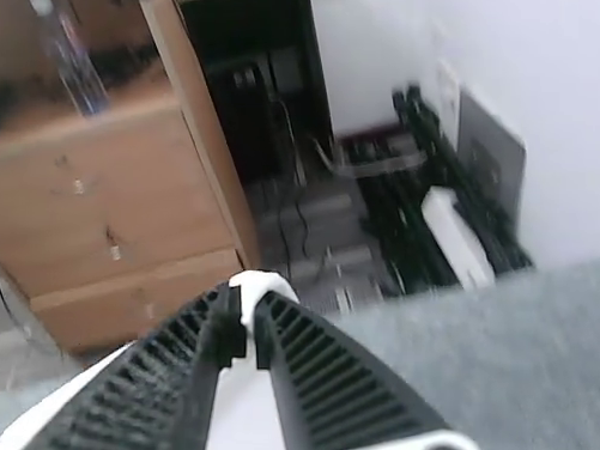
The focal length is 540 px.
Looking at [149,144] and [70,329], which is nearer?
[149,144]

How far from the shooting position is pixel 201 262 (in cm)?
120.1

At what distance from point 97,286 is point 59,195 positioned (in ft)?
0.83

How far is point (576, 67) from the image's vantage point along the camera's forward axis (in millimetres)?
713

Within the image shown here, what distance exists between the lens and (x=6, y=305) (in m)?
1.48

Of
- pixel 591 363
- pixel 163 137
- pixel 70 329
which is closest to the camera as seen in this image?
pixel 591 363

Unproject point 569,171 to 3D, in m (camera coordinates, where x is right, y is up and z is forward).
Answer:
(0.389, 0.078, 0.800)

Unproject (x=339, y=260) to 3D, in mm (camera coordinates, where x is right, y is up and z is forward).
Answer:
(97, -87, 1344)

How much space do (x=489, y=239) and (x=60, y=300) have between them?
92.5 centimetres

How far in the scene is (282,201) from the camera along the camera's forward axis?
153.7cm

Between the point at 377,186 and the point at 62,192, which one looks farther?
the point at 377,186

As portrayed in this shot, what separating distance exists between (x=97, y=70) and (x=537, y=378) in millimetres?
999

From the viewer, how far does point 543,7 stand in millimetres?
745

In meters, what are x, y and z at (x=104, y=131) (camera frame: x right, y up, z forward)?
(-0.354, 0.171, 0.974)

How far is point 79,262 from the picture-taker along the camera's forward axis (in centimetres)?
118.7

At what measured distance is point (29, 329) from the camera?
1407 mm

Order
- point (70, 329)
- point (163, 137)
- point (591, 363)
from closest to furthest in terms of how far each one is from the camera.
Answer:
point (591, 363), point (163, 137), point (70, 329)

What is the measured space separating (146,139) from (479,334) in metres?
0.77

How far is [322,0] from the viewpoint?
1228 mm

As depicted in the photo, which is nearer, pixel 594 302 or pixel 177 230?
pixel 594 302

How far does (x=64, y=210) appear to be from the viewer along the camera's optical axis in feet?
3.56

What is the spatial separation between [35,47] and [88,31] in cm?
13.9

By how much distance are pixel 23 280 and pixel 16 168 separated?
12.00 inches
